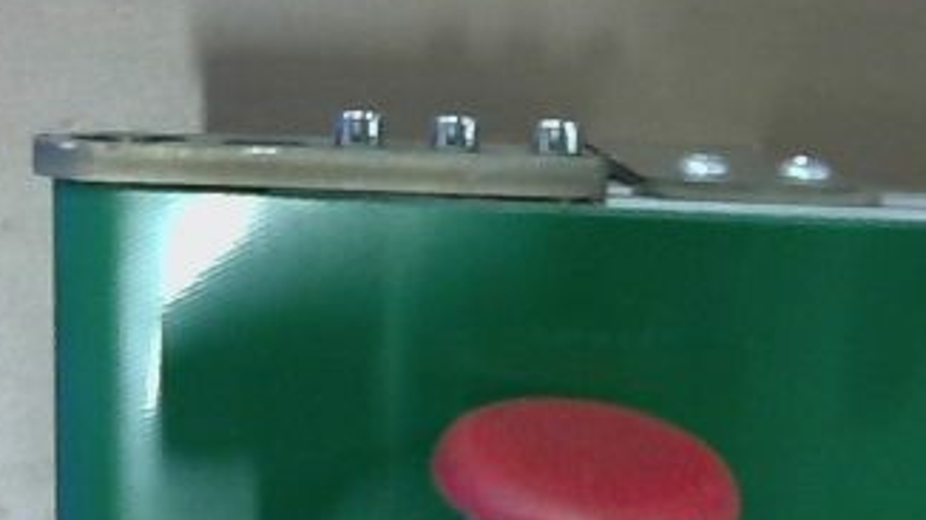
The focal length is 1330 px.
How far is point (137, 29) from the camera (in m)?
0.260
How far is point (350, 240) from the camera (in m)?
0.205
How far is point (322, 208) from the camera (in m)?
0.204
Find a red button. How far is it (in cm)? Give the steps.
Location: (592, 487)
Edge pixels: (432, 463), (739, 507)
Size in pixels = √((739 − 432)² + (507 − 463)²) = 310 px
Actual size ≈ 4.6 cm
Depth = focal length × actual size ÷ size in pixels = 1330 × 4.6 ÷ 310 = 19.7 cm
